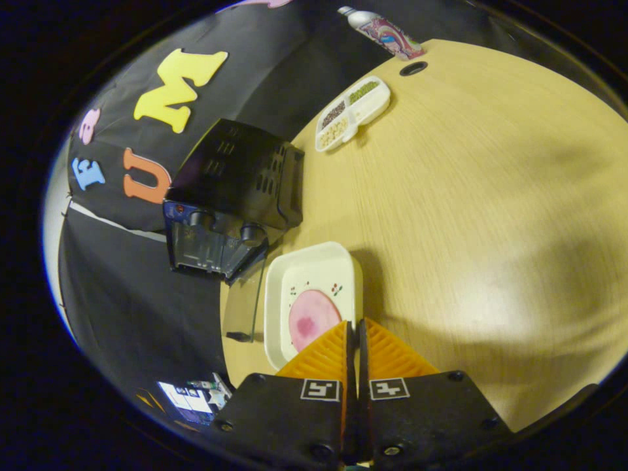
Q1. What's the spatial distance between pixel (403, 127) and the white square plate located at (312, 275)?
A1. 21.1 cm

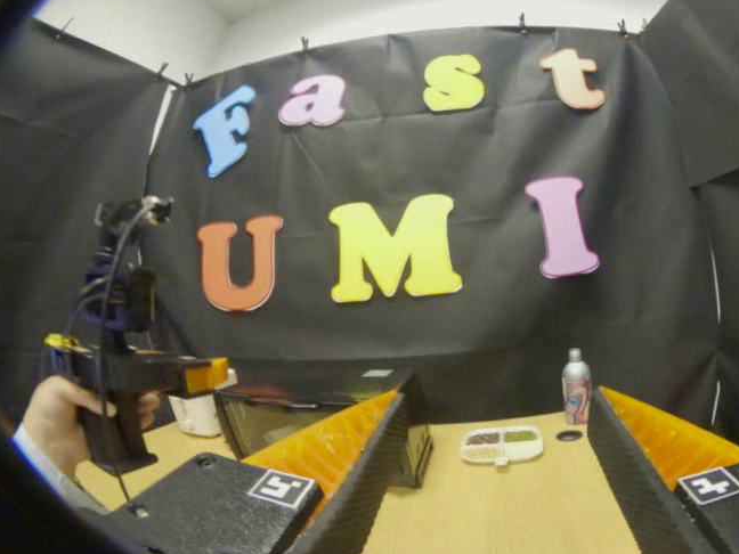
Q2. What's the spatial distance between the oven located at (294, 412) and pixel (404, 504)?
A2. 24.4 cm

